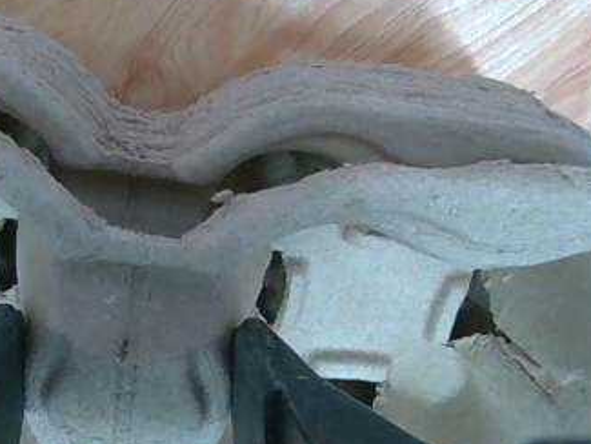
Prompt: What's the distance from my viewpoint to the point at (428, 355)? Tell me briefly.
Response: Around 180 mm.

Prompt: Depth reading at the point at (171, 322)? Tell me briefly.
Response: Somewhere near 129 mm.

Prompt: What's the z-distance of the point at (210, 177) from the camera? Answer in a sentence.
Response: The camera is 147 mm from the point at (210, 177).

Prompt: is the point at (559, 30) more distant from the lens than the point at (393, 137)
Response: Yep.

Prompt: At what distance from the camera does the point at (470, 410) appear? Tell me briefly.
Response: About 180 mm.

